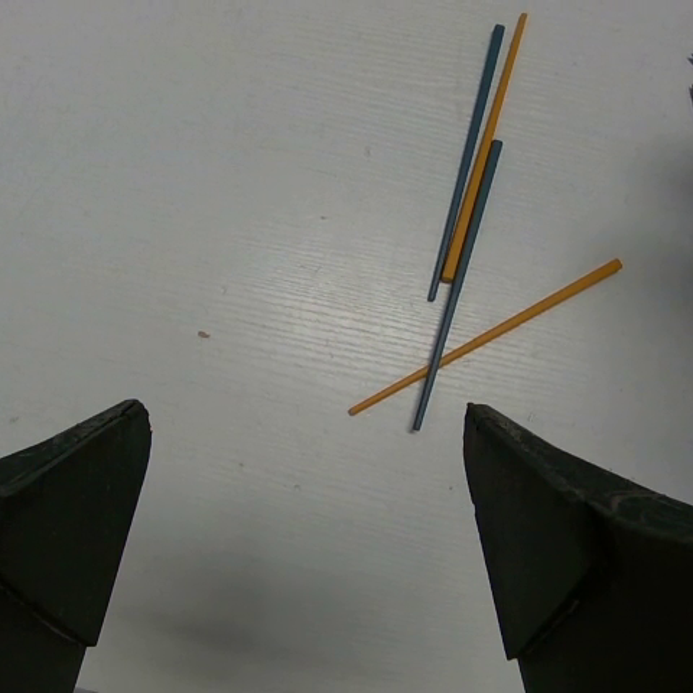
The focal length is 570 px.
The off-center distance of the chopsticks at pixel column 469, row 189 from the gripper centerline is 9.3 cm to the right.
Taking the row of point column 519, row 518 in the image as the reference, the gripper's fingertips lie above it.
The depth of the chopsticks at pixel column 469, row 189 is 34.6 cm.
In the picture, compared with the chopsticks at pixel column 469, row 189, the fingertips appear lower.
